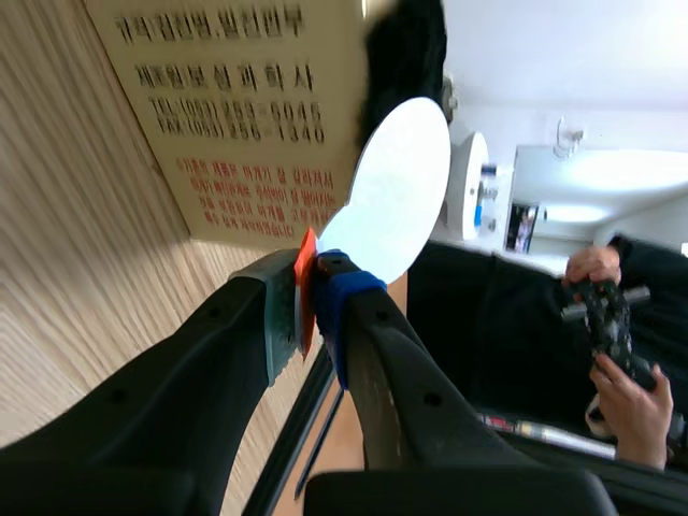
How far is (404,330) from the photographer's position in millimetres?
88

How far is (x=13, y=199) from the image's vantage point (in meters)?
0.14

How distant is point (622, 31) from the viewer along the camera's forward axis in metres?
1.52

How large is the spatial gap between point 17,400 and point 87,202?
7.4 cm

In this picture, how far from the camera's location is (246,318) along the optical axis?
9.1 cm

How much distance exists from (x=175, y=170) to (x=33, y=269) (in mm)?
66

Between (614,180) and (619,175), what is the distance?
2.52 inches

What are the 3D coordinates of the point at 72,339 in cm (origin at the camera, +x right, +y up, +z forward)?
(-10.9, -3.3, 16.2)

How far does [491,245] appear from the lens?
2.40 m

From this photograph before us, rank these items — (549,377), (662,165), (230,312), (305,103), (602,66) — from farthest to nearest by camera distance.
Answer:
1. (662,165)
2. (602,66)
3. (549,377)
4. (305,103)
5. (230,312)

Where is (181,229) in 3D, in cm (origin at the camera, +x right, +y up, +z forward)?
(-8.4, 1.3, 20.8)

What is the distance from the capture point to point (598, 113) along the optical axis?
2.14 m

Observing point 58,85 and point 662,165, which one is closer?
point 58,85

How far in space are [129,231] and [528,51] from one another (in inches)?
78.15

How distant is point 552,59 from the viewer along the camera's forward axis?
178.0cm

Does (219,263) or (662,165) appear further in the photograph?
(662,165)

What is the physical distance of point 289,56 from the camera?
0.13 meters

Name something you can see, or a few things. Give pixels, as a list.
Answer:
- white paddle [397, 194]
